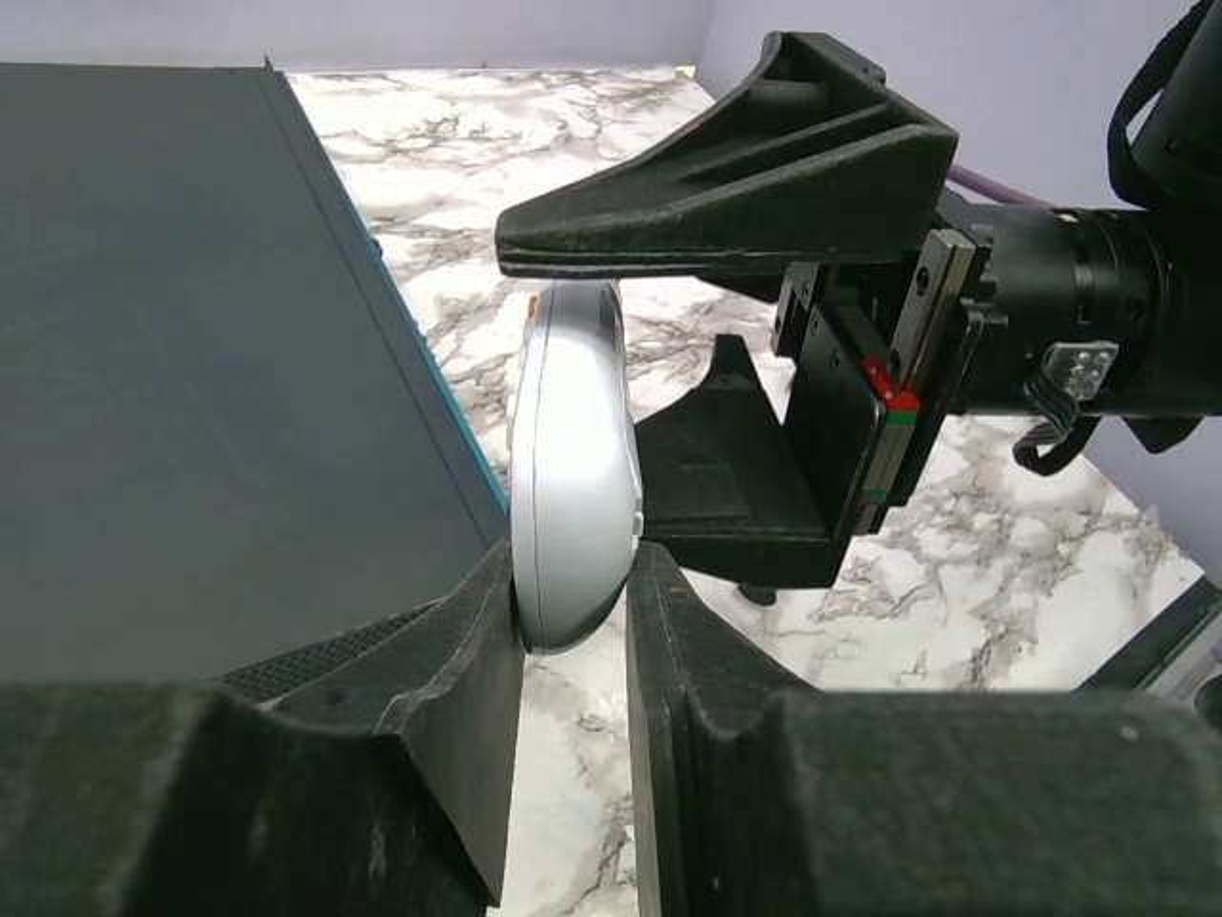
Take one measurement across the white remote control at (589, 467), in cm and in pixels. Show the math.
Physical size: about 2.1 cm
Endpoints: (510, 467), (638, 467)
Size in pixels = 638 - 510 = 128 px
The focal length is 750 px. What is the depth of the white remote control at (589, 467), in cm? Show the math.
Depth = focal length * physical size / size in pixels = 750 * 2.1 / 128 = 12.3 cm
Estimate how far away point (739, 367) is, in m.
0.23
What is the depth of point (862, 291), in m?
0.19
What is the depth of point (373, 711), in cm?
7.0
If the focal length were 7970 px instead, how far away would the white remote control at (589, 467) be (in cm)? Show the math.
Depth = focal length * physical size / size in pixels = 7970 * 2.1 / 128 = 130.8 cm
